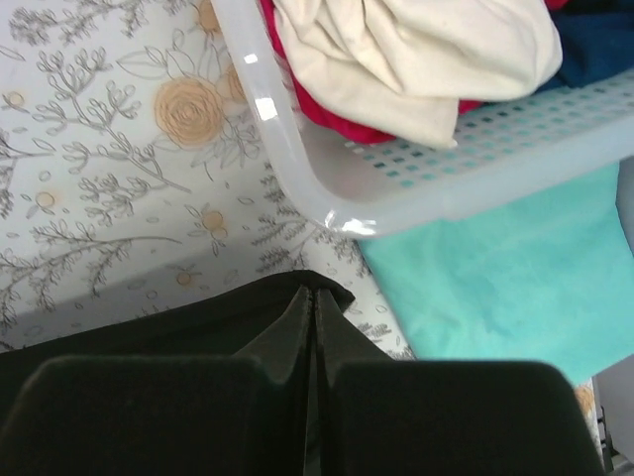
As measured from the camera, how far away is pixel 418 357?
0.294 m

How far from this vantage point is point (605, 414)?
1.286 feet

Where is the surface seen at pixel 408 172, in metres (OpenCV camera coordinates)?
(0.042, -0.033, 0.180)

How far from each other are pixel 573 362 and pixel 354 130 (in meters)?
0.274

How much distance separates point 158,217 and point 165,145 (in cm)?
4.4

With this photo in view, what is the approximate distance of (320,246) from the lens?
0.265 meters

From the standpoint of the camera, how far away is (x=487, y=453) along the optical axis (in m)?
0.029

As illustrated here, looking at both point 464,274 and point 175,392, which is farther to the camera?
point 464,274

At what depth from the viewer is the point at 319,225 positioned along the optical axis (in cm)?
15.5

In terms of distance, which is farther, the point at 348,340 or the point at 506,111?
the point at 506,111

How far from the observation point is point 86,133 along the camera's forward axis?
218 millimetres

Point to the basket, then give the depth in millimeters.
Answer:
(326, 198), 150 millimeters

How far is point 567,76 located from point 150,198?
9.70 inches

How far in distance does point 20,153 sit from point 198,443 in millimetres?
249

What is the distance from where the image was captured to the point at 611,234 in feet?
1.003

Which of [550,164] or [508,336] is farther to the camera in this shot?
[508,336]

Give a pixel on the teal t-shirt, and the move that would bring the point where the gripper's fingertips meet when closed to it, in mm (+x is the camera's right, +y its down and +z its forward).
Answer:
(496, 287), offset (132, 13, 133)

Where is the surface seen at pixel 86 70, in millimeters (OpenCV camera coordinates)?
(-126, -94, 211)

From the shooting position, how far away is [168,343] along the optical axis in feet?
0.784
